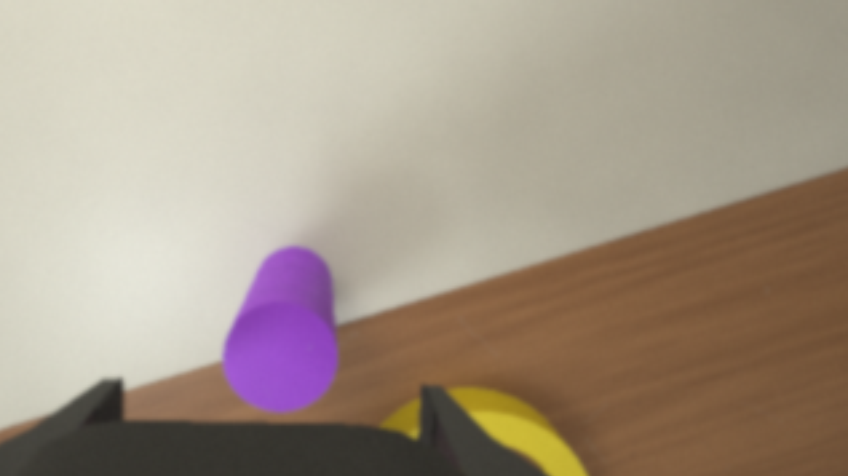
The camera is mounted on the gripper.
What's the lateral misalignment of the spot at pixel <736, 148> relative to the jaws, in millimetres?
right by 190

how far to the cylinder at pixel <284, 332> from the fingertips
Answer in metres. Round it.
0.03

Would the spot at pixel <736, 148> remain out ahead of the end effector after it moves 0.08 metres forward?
yes

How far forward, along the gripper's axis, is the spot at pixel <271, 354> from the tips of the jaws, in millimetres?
29

